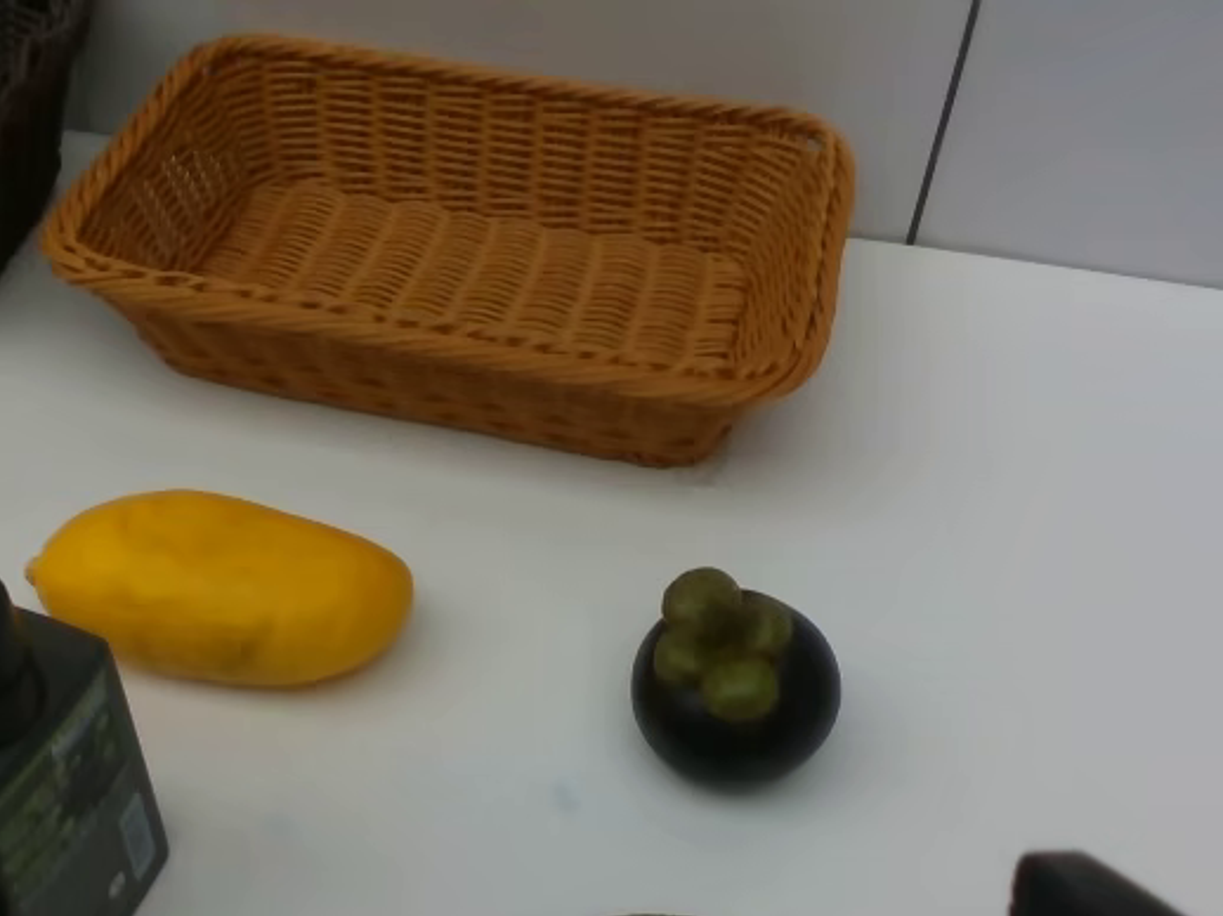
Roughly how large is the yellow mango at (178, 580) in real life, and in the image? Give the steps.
Actual size ≈ 11.7 cm
Edges: (45, 547), (395, 635)
Size in pixels = √((395 - 45)² + (635 - 547)²) = 361 px
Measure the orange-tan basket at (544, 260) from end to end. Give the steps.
Actual size ≈ 30.0 cm
Edges: (68, 193), (835, 304)
Size in pixels = √((835 - 68)² + (304 - 193)²) = 775 px
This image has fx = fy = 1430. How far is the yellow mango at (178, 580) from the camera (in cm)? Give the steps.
Distance from the camera = focal length · actual size / size in pixels = 1430 · 11.7 / 361 = 46.3 cm
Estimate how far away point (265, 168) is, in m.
0.70
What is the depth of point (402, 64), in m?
0.66
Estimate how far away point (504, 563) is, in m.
0.53
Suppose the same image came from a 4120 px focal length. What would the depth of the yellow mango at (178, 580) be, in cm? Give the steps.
Distance from the camera = focal length · actual size / size in pixels = 4120 · 11.7 / 361 = 133.5 cm
